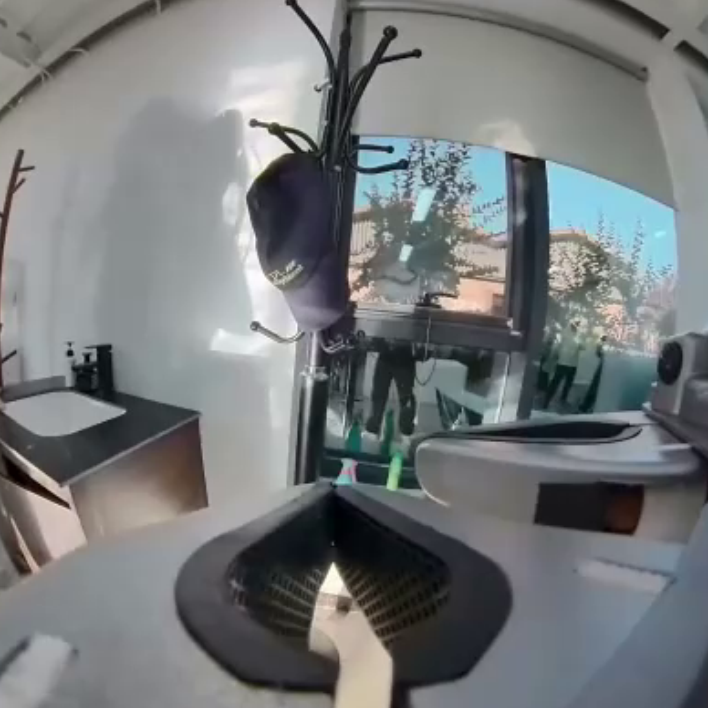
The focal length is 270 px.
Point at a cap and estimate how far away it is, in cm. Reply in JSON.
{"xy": [289, 199], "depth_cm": 36.2}
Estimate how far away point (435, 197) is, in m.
0.890
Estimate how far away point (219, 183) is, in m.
0.721
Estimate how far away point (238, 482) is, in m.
0.810
